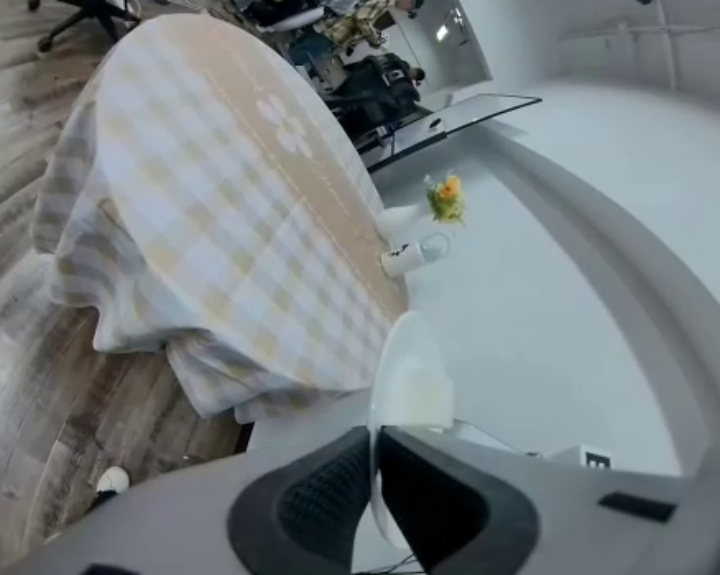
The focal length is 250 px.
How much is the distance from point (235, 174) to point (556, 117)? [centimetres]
About 177.0 cm apart.

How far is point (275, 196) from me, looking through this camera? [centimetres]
I'd say 39.5 cm.

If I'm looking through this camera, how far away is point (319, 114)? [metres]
Point (319, 114) sits about 0.738 m away.

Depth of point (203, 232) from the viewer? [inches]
Its depth is about 9.9 in.

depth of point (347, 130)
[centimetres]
171.8 cm from the camera.

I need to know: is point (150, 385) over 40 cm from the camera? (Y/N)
Y

